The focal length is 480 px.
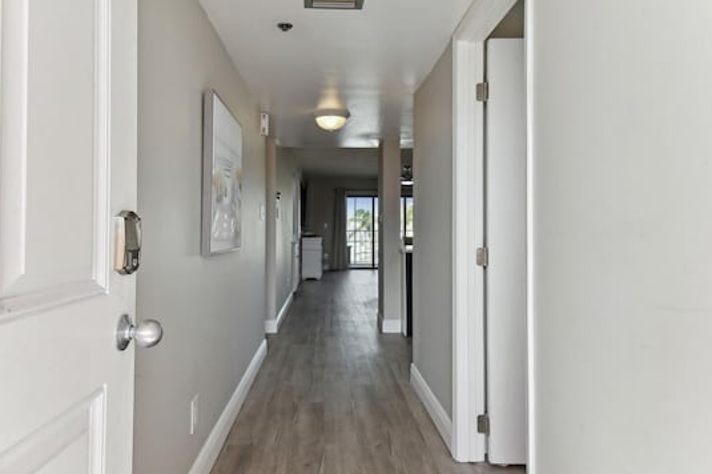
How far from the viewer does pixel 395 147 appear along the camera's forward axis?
17.7ft

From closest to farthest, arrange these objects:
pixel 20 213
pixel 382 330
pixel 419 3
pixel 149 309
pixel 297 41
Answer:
pixel 20 213 < pixel 149 309 < pixel 419 3 < pixel 297 41 < pixel 382 330

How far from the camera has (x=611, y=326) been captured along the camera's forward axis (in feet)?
3.65

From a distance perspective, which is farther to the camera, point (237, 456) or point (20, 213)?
point (237, 456)

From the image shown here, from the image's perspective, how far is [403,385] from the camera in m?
3.58

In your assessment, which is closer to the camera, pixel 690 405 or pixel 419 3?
pixel 690 405

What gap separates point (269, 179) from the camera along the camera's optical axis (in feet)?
16.7

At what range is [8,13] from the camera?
0.58 m

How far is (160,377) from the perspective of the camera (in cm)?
164

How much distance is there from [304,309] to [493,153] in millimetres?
4888

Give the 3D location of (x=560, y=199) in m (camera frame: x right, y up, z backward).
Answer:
(0.58, 0.11, -1.36)

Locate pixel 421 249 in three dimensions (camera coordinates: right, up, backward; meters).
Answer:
(0.46, -0.09, -3.40)

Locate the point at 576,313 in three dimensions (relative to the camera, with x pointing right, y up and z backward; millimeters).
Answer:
(582, -202, -1270)

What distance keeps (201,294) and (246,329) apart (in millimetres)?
1318

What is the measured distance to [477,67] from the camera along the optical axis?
2.39m

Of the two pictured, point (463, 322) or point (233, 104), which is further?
point (233, 104)

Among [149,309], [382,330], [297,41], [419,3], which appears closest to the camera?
[149,309]

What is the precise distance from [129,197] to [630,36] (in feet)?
3.60

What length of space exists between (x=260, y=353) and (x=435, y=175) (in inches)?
85.1

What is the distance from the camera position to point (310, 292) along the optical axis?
28.6 ft

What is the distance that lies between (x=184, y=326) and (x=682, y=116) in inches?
68.5

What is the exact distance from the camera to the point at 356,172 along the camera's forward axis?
11077 mm

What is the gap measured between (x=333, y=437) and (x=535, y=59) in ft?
7.05
